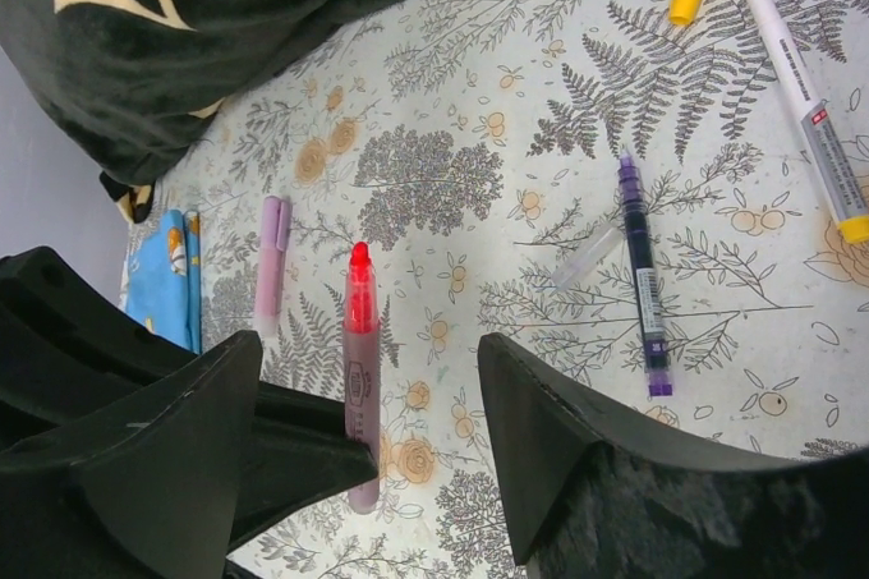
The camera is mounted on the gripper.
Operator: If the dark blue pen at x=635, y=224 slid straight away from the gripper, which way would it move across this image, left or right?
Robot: Right.
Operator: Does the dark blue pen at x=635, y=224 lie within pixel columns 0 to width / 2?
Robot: No.
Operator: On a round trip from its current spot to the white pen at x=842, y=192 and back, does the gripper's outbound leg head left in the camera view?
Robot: No.
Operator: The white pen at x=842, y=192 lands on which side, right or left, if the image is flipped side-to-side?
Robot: Left.
